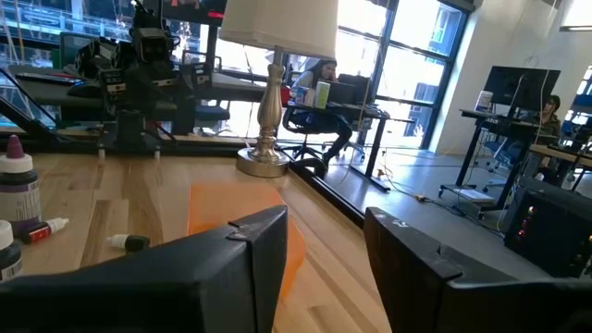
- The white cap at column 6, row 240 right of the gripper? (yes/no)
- no
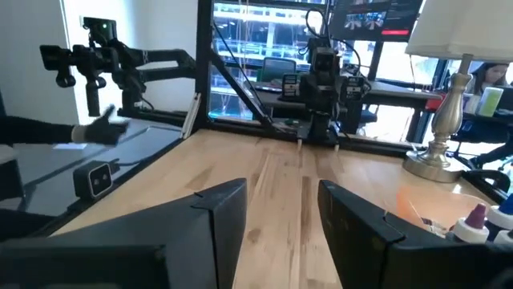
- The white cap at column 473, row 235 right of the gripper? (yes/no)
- yes
